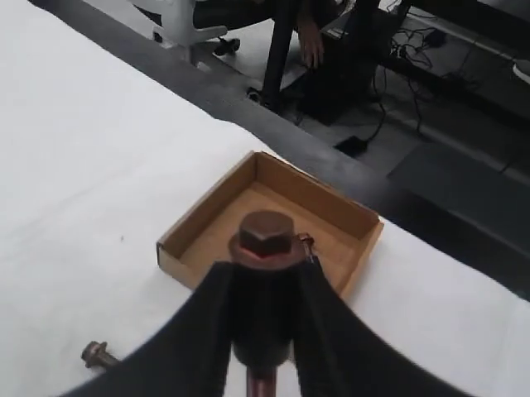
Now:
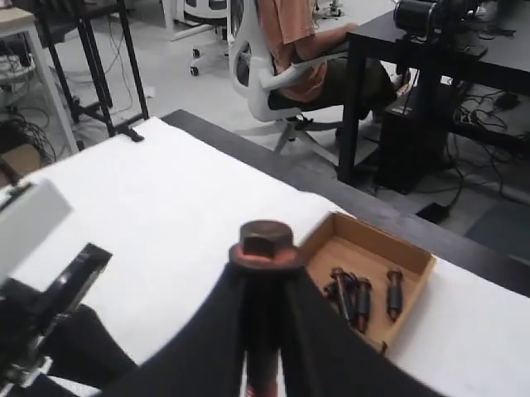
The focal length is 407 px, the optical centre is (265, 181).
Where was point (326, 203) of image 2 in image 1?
[249, 139]
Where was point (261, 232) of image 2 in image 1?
moved
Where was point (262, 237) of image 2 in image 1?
moved
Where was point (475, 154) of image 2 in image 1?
[400, 90]
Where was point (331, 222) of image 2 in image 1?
[253, 164]
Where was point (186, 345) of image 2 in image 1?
on the gripper
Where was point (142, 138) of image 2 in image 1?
out of view
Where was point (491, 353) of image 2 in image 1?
[437, 344]
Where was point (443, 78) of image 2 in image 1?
[381, 3]
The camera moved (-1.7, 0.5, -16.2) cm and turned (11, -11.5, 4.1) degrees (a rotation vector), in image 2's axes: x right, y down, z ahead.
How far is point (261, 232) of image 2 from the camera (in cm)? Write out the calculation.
Same point in image 1: it moved, so can't triangulate
Estimated depth: about 10.8 cm
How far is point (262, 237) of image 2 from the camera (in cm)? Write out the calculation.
Same point in image 1: it moved, so can't triangulate
Estimated depth: about 10.6 cm
